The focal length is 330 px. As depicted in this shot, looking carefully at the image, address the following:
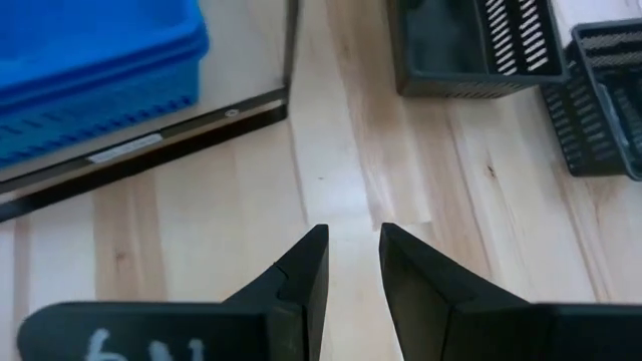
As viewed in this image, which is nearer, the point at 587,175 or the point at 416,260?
the point at 416,260

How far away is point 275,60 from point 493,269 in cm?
21.7

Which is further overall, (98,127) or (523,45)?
(523,45)

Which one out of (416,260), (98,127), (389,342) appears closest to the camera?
(416,260)

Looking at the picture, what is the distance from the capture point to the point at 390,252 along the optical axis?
3.54 inches

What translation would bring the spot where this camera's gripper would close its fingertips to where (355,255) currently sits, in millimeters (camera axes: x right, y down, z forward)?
(10, 29, 108)

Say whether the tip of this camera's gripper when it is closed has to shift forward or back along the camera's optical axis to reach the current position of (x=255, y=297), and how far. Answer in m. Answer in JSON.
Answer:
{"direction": "back", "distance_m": 0.050}

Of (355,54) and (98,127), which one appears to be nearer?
(98,127)

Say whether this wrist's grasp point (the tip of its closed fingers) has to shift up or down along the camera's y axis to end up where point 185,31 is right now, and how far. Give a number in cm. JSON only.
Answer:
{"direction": "up", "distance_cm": 7.1}

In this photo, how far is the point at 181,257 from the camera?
7.99 inches

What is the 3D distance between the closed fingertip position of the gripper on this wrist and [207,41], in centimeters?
9.2

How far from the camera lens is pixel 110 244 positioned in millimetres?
199

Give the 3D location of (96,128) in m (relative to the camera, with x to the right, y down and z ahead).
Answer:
(-0.112, -0.027, 0.157)

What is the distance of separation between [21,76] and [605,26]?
322 mm

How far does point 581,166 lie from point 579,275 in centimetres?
8.0

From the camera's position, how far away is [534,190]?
245 mm

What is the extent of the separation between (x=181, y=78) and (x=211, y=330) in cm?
13.6

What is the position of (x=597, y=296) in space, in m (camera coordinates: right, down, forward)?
(0.198, 0.082, 0.234)

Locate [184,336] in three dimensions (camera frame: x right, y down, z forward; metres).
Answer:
(-0.015, 0.016, 0.034)

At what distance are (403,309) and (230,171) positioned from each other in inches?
6.50

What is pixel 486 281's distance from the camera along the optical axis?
0.066 m

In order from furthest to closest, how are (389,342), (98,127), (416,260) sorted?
(389,342) > (98,127) > (416,260)

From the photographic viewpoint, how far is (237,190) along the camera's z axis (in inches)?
8.51

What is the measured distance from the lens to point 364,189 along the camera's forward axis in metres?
0.228

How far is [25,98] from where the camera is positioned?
0.353 ft

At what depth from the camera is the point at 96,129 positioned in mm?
158

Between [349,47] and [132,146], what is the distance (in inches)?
6.56
